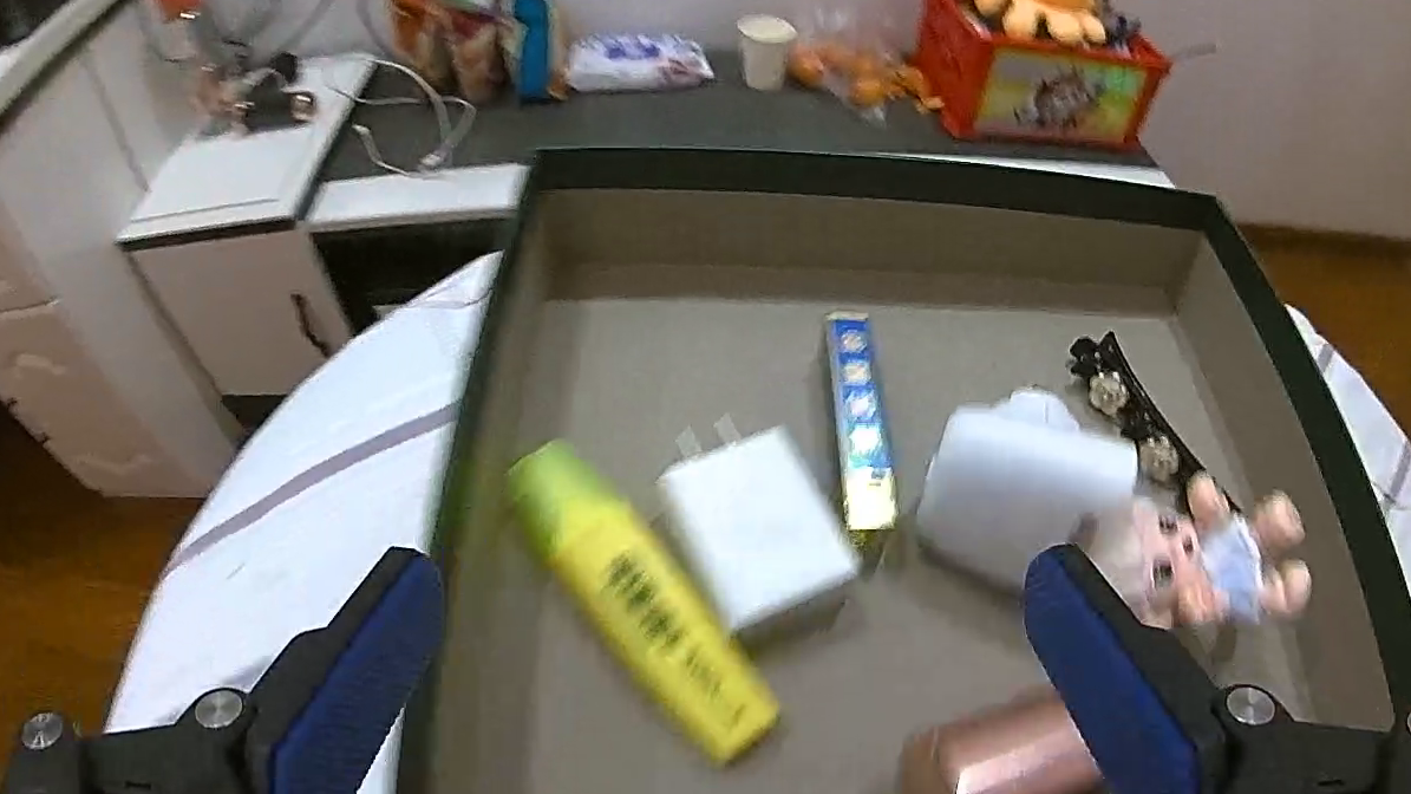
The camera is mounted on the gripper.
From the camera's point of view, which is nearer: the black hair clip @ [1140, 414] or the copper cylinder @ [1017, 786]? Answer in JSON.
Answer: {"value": "copper cylinder"}
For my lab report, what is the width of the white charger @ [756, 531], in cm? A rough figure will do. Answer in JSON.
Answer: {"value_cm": 4}
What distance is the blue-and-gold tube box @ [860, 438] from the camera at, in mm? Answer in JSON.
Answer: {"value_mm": 215}
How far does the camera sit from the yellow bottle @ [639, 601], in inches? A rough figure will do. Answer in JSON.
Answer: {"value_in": 7}
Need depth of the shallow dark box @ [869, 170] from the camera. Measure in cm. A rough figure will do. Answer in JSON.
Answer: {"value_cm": 26}
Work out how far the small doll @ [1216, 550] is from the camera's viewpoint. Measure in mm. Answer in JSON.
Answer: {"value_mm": 170}
